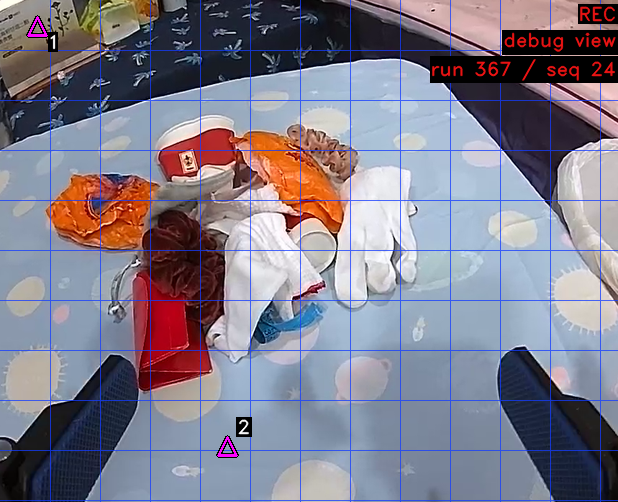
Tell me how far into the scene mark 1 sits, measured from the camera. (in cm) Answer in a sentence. The range from the camera to mark 1 is 73.2 centimeters.
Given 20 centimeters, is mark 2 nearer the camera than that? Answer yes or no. No
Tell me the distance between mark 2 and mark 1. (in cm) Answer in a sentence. Measured in 3D, the distance from mark 2 to mark 1 is 93.2 centimeters.
